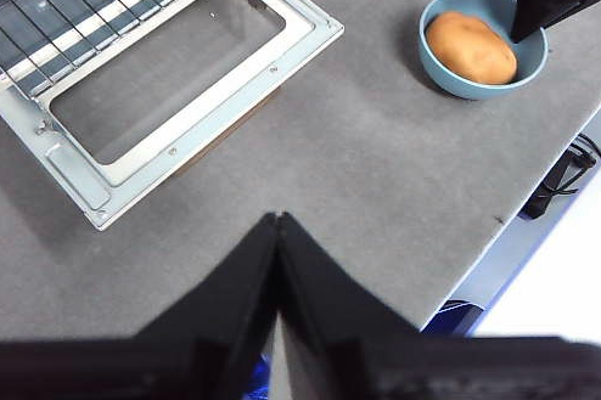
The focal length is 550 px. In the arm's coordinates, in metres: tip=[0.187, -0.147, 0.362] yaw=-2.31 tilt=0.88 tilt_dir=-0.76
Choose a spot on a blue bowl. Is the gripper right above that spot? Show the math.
Blue bowl: pixel (438, 66)
Going straight down, the gripper lands at: (271, 388)
Offset right in the picture ~ 0.156 m
Offset up in the picture ~ 0.267 m
Picture right, in the arm's axes = (cos(yaw), sin(yaw)) = (cos(-2.31), sin(-2.31)) = (-0.674, -0.739)
Picture up, in the arm's axes = (-sin(yaw), cos(yaw)) = (0.739, -0.674)
Move = offset right * picture right + offset up * picture up = 0.156 * (-0.674, -0.739) + 0.267 * (0.739, -0.674) = (0.092, -0.295) m
Target = tip + move = (0.187, -0.147) + (0.092, -0.295) = (0.279, -0.442) m
Length of the move = sqrt(0.092**2 + (-0.295)**2) = 0.309 m
Lined up (within 0.02 m)? 0.309 >= 0.02, so no
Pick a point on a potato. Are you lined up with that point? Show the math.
Potato: pixel (470, 48)
Going straight down, the gripper lands at: (271, 388)
Offset right in the picture ~ 0.186 m
Offset up in the picture ~ 0.283 m
Picture right, in the arm's axes = (cos(yaw), sin(yaw)) = (cos(-2.31), sin(-2.31)) = (-0.674, -0.739)
Picture up, in the arm's axes = (-sin(yaw), cos(yaw)) = (0.739, -0.674)
Move = offset right * picture right + offset up * picture up = 0.186 * (-0.674, -0.739) + 0.283 * (0.739, -0.674) = (0.084, -0.328) m
Target = tip + move = (0.187, -0.147) + (0.084, -0.328) = (0.271, -0.475) m
Length of the move = sqrt(0.084**2 + (-0.328)**2) = 0.339 m
Lined up (within 0.02 m)? 0.339 >= 0.02, so no
